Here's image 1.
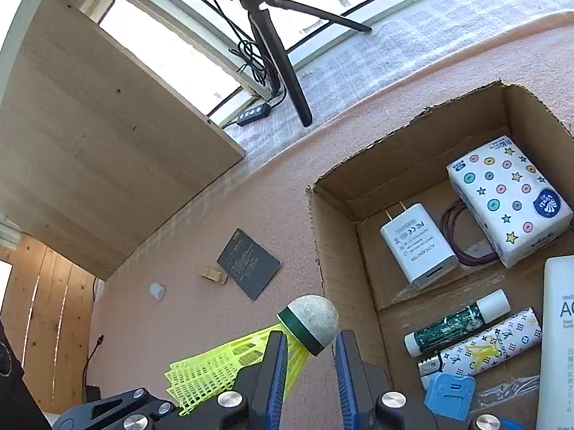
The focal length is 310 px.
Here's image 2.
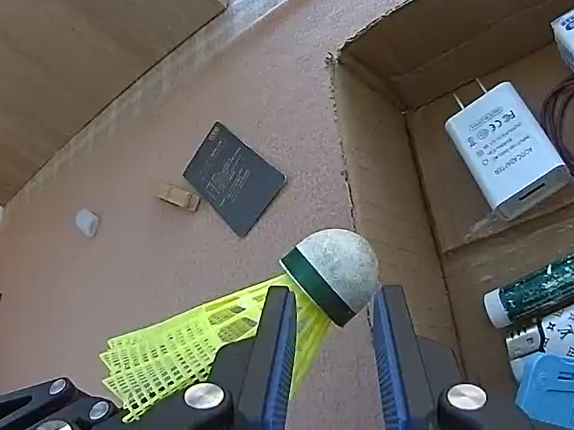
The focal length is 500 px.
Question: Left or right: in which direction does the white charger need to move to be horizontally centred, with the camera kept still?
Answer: Left.

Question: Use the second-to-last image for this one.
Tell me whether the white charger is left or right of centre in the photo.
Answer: Right.

